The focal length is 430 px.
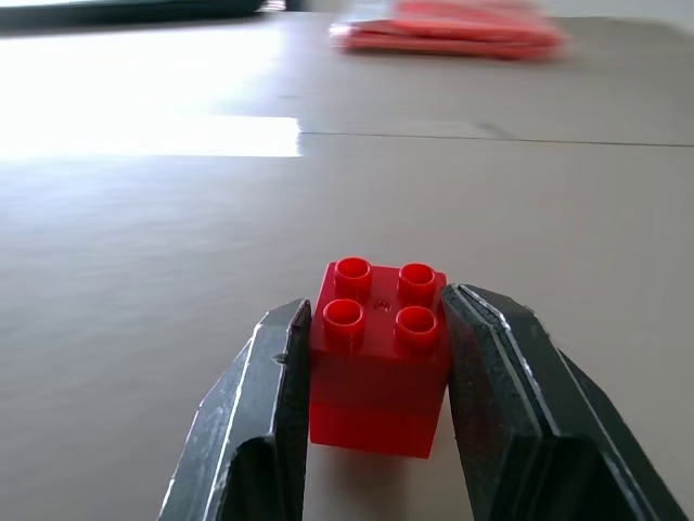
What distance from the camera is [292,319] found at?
8.3 cm

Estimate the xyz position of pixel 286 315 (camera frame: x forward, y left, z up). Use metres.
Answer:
(0.086, 0.010, -0.010)

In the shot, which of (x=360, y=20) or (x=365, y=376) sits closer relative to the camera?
(x=365, y=376)

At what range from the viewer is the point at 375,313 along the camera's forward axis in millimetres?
95

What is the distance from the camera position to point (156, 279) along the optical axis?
0.16 metres

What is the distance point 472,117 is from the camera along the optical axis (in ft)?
0.94

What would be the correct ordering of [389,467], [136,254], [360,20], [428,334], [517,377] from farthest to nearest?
1. [360,20]
2. [136,254]
3. [389,467]
4. [428,334]
5. [517,377]

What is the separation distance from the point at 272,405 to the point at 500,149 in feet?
0.75

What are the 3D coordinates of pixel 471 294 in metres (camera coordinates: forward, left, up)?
(0.087, -0.027, -0.006)

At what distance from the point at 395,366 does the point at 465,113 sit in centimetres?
25.2

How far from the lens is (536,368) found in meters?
0.06

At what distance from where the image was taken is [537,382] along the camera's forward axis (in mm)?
61

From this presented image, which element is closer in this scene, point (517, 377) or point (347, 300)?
point (517, 377)

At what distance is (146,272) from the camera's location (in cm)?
16.5

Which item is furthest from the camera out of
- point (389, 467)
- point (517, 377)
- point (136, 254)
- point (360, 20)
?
point (360, 20)

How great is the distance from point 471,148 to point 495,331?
202 mm

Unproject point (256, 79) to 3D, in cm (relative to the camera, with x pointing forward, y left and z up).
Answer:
(35.7, 6.8, 15.2)

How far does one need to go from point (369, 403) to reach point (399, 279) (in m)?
0.03

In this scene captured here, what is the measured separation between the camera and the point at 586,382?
6.1 centimetres

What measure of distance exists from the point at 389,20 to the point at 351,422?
0.40 meters

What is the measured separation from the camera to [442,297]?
0.09 meters

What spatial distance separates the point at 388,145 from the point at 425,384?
0.19m

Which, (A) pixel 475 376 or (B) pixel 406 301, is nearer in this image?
(A) pixel 475 376
